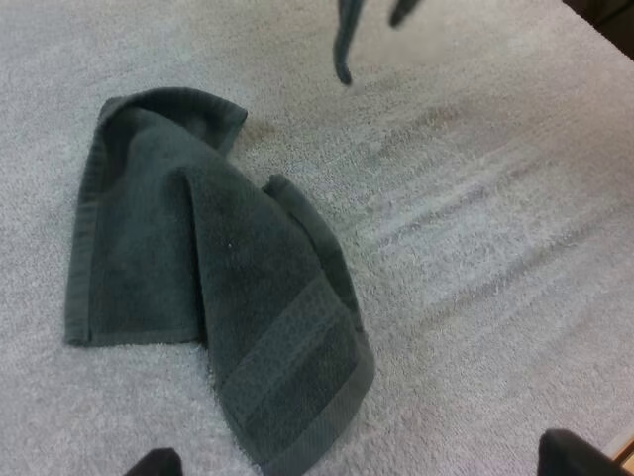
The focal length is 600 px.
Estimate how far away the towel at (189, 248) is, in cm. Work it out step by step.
True size: about 23.4 cm
Edges: (83, 178), (373, 370)
Size in the image = sqrt((373 - 83)^2 + (370 - 178)^2) = 348 px
Depth = focal length * true size / size in the image = 600 * 23.4 / 348 = 40.3 cm
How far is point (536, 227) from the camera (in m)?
0.498
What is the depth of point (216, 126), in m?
0.473
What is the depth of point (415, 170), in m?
0.507
